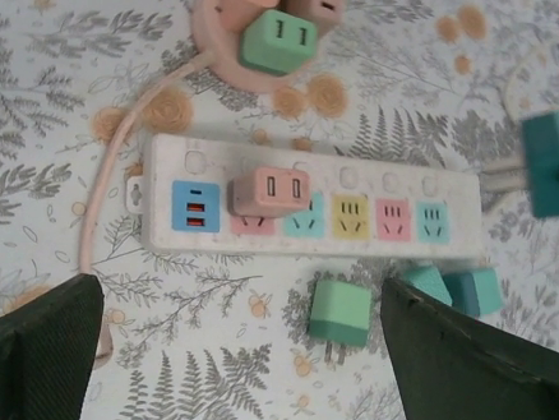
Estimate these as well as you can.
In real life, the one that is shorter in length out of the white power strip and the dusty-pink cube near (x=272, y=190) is the dusty-pink cube.
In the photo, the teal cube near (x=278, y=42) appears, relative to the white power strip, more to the left.
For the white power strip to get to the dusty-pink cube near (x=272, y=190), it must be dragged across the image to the left.
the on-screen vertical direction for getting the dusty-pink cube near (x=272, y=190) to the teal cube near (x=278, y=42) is up
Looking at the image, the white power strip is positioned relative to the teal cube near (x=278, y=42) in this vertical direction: down.
